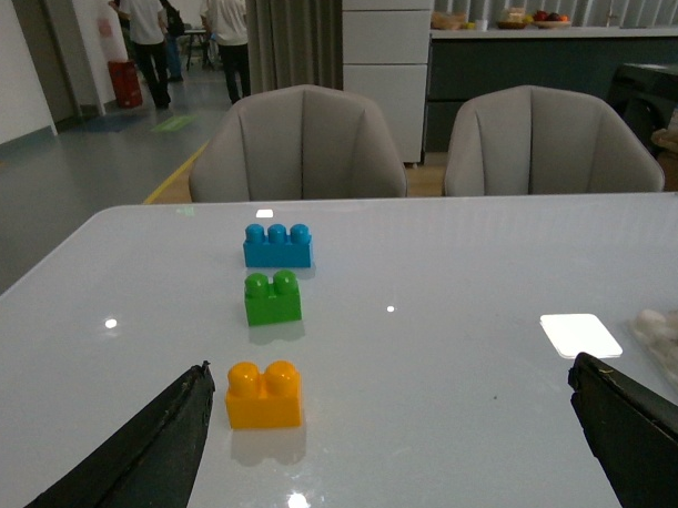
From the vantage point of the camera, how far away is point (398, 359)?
47.4cm

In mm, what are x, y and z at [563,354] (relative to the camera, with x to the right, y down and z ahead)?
(242, 108, 472)

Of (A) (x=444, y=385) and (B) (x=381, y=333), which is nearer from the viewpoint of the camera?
(A) (x=444, y=385)

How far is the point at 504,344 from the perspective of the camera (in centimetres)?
49.1

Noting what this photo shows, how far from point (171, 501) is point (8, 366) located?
529 mm

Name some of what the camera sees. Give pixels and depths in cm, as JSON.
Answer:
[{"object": "yellow block", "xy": [263, 395], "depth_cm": 37.4}]

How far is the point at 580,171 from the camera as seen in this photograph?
0.989 metres

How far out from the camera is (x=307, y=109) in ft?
3.316

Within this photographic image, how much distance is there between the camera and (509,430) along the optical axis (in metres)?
0.390

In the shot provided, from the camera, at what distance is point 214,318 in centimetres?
54.6

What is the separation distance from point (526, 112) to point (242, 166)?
0.660 meters

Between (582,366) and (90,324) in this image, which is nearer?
(582,366)

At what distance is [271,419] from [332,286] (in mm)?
245

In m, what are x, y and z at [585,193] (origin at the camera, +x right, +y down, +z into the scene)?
(0.552, -0.135, 0.988)

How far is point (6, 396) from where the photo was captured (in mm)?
442

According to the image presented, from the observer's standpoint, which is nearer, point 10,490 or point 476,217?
point 10,490

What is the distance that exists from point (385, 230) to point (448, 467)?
0.460 meters

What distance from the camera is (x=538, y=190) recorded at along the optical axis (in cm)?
103.2
